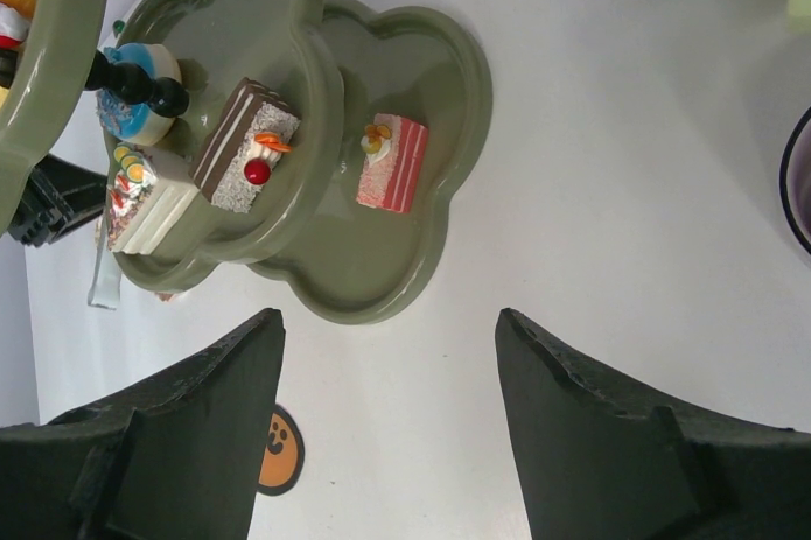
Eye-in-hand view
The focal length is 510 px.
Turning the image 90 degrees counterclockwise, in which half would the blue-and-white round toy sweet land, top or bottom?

bottom

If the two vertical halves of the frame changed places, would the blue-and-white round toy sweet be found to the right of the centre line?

yes

